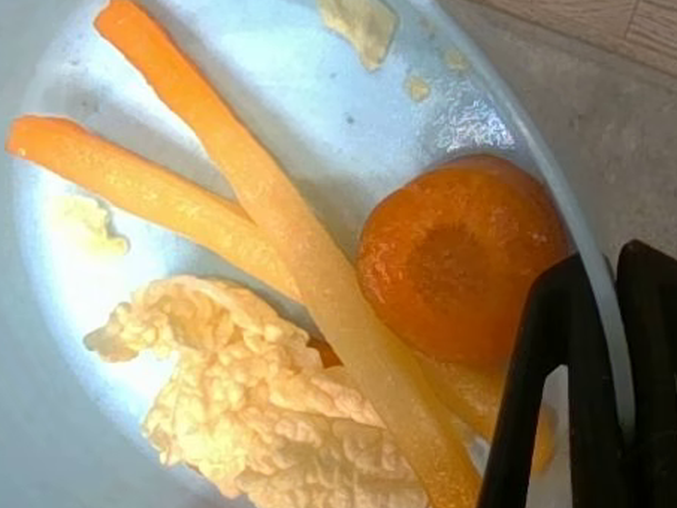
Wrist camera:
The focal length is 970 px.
Find the depth of point (571, 39).
650 mm

Is point (643, 96) more distant from the camera than 490 mm? True or false?
true

does point (649, 223) sit further than 300 mm away from the lens
True or false?
true

What is the distance between the camera and point (668, 90)?
635 mm

